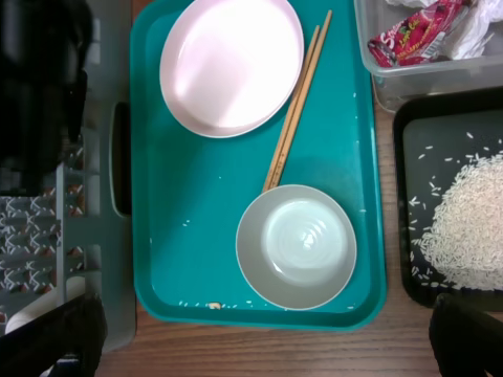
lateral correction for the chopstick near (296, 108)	Right: 0.031 m
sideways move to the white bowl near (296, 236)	Right: 0.030 m
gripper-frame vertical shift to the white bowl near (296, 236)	Down: 0.131 m
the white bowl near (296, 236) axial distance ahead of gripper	0.243 m
